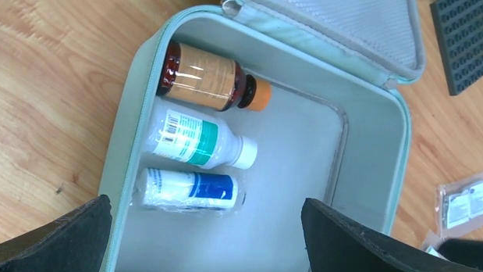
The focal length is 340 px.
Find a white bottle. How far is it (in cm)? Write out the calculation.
Position in the image: (192, 138)
Endpoints: (193, 164), (209, 116)
Span in pixels = sqrt((209 - 193)**2 + (164 - 116)**2) = 51 px
True span ~ 4.1 cm
Distance from the camera = focal length * true span / span in pixels = 340 * 4.1 / 51 = 27.3 cm
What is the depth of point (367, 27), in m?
0.278
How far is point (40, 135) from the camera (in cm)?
26.0
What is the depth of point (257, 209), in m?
0.340
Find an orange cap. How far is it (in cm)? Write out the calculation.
Position in the image: (257, 105)
Endpoints: (255, 110), (265, 81)
Span in pixels = sqrt((265 - 255)**2 + (110 - 81)**2) = 31 px
True span ~ 2.6 cm
Distance from the camera = focal length * true span / span in pixels = 340 * 2.6 / 31 = 28.5 cm
